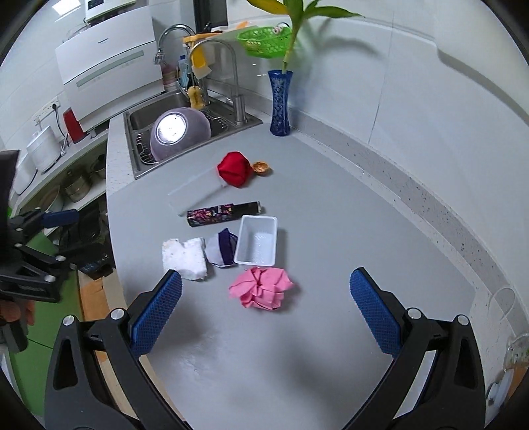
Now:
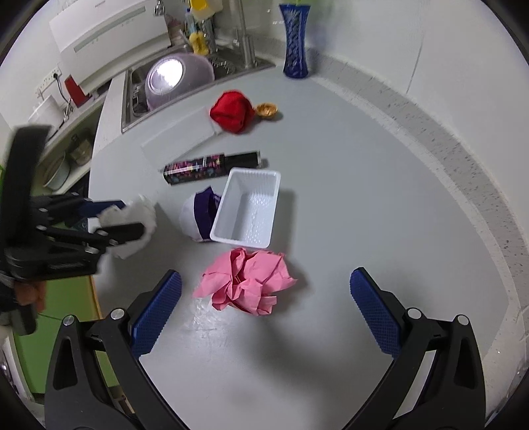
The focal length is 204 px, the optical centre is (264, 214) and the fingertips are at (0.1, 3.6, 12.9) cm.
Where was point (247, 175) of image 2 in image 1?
[253, 219]
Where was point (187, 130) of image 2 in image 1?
[202, 184]
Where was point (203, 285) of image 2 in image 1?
[234, 292]
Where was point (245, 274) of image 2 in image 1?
[262, 281]
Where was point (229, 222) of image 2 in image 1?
[243, 252]
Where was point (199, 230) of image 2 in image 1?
[223, 258]
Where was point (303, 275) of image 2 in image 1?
[297, 284]
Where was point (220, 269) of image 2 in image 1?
[245, 279]
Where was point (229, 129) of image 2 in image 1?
[233, 184]
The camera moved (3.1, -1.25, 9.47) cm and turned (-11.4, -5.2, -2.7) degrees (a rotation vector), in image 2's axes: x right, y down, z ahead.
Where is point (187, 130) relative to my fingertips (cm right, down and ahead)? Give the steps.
Same point in image 1: (202, 184)
Lens distortion: too large to triangulate
Depth by eye ~ 25.2 cm
Right of the camera ~ -10.7 cm
Down from the camera ~ -11.6 cm
From the fingertips = (right, down, depth) - fingertips = (-10.7, -11.6, 25.2) - (0.1, 3.6, 12.9) = (-10.8, -15.2, 12.3) cm
Would closing now pinch that exact spot? no
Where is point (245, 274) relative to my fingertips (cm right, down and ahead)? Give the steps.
Same point in image 1: (262, 281)
Lens distortion: small
With the camera's turn undone = (262, 281) rotated by (11.4, 5.2, 2.7) degrees = (278, 239)
Disparity in y = 239 - 274 = -35 px
Pixels from centre = 239 - 214 = 25 px
Depth = (focal length * move down - pixels from centre * move ahead) / disparity = (204 * (-1.25) - 25 * 9.47) / (-35) = (-255 - 236.75) / (-35) = -491.75 / (-35) = 14.1 cm
Right of the camera ~ -1.3 cm
Down from the camera ~ 4.3 cm
From the fingertips = (right, down, depth) - fingertips = (-1.3, 4.3, 14.1) - (0.1, 3.6, 12.9) = (-1.4, 0.7, 1.2) cm
Would closing now pinch that exact spot? maybe
